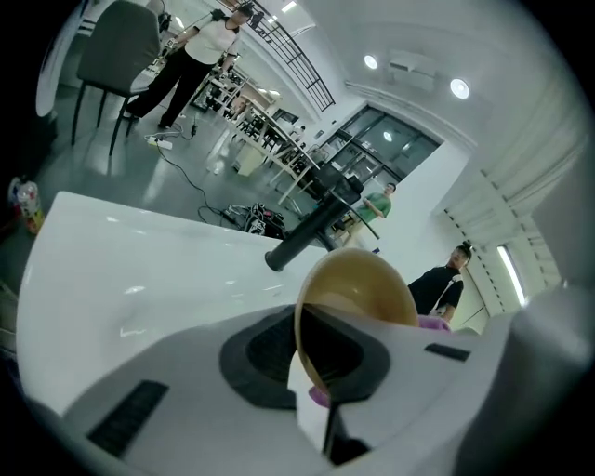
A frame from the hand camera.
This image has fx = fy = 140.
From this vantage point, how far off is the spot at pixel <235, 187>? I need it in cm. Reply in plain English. Seen from the camera, the spot at pixel <235, 187> lies at a depth of 129.9 centimetres.
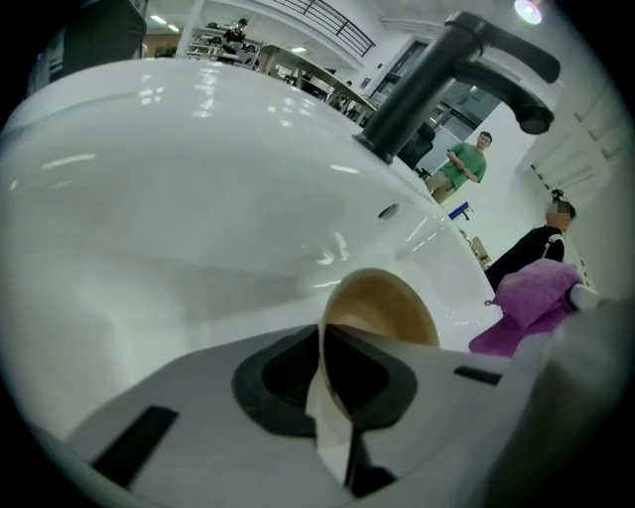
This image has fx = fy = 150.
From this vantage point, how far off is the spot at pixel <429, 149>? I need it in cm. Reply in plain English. Seen from the camera, the spot at pixel <429, 149> lies at a depth of 147.0 centimetres.
